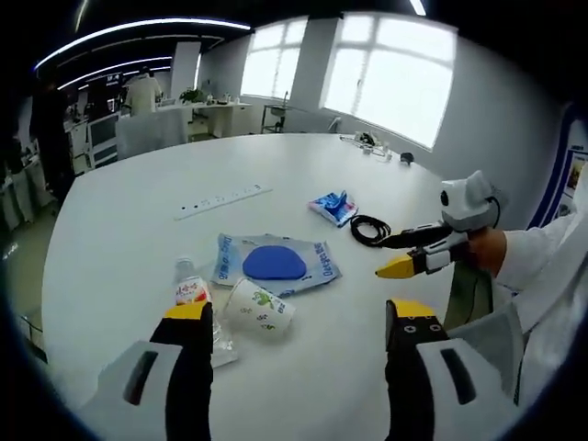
Q: Please report the distance between the lens and the surface at (221, 177). (Unit: centimeters)
A: 57.2 centimeters
Q: What's the distance to the surface at (154, 327) from the camera position, in centimeters?
A: 19.0 centimeters
Q: how far away is the surface at (388, 203) from the surface at (221, 177)
(Unit: centimeters)
A: 57.8 centimeters
Q: Assess if the surface at (401, 119) is at a larger distance from the camera than the surface at (318, 90). Write 1 for yes and 0 for no.
A: 0
Q: the depth at the surface at (388, 203), in centimeters?
A: 65.2 centimeters
Q: Give me the depth of the surface at (253, 130). (Unit: centimeters)
A: 332.6 centimeters
Q: So how far away from us is the surface at (376, 164) in this picture, in centimeters?
A: 105.1 centimeters
Q: Could you work out the distance between the surface at (253, 130) and the surface at (154, 327), in centimeters?
A: 369.0 centimeters
